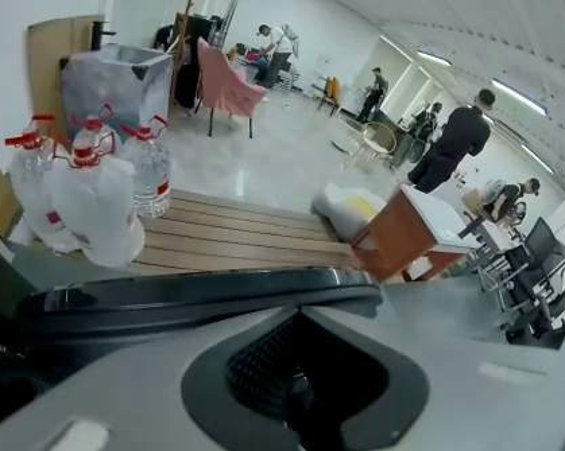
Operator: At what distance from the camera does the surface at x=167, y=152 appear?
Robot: 87 cm.
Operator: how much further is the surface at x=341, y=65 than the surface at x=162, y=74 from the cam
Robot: 340 cm.
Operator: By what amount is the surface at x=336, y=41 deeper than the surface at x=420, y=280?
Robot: 254 cm.
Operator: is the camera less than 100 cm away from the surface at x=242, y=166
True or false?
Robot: False.
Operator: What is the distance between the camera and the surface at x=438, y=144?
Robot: 159 cm.
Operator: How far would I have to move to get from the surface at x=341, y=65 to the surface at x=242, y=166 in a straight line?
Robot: 487 cm.
